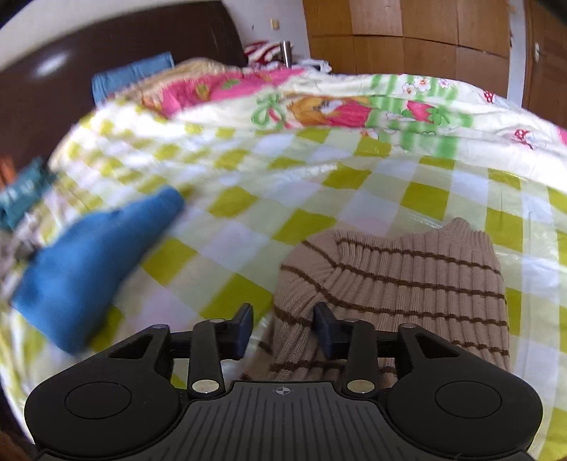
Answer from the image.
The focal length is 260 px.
Q1. Not the pixel distance, the real one: how far is the blue cloth at column 89, row 255 from pixel column 399, row 292?
A1. 29.3 cm

Q2. How far away from the viewer does the floral quilt at column 319, row 106 sit?
A2. 52.0 cm

Q3. Who's closer to the camera, pixel column 95, row 276 or the sweater at column 408, row 280?
A3. The sweater at column 408, row 280

